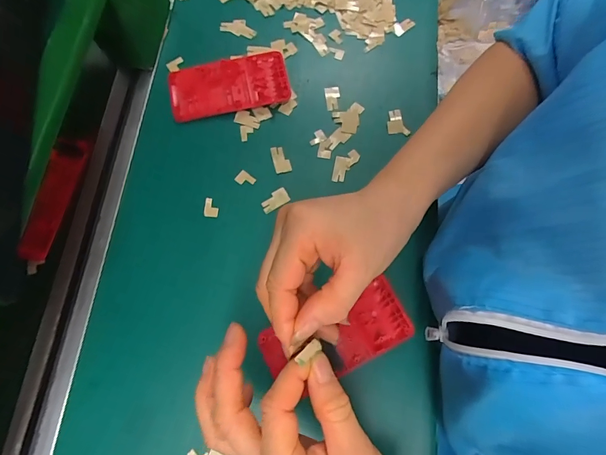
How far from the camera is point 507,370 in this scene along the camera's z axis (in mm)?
197

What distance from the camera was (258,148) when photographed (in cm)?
36.7

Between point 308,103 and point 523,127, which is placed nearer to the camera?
point 523,127

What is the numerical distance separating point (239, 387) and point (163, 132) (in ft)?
0.90

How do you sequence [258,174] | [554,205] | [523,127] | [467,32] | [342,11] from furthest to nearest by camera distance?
1. [467,32]
2. [342,11]
3. [258,174]
4. [523,127]
5. [554,205]

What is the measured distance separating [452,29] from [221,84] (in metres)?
0.53

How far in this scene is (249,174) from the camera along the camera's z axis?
357mm

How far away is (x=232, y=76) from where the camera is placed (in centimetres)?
38.3

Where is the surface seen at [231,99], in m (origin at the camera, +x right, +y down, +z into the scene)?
(-0.074, -0.132, 0.375)

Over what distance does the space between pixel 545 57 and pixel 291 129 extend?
0.719 feet

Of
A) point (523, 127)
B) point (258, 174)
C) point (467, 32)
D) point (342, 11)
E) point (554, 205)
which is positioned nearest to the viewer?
point (554, 205)

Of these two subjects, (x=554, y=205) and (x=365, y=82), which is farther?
(x=365, y=82)

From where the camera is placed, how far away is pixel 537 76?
10.49 inches

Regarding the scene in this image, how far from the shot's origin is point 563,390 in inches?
6.85

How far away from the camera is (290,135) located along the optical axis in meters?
0.37

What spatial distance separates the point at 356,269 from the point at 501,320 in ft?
0.27

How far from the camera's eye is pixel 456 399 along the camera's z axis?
0.800 feet

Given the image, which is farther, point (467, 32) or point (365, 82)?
point (467, 32)

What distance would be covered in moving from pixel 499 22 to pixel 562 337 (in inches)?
26.70

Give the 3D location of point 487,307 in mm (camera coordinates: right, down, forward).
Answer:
(104, 45, 204)

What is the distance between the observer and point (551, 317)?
0.589 ft

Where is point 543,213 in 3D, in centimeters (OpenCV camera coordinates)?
(14.3, -0.8, 21.5)

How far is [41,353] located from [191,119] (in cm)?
25.2
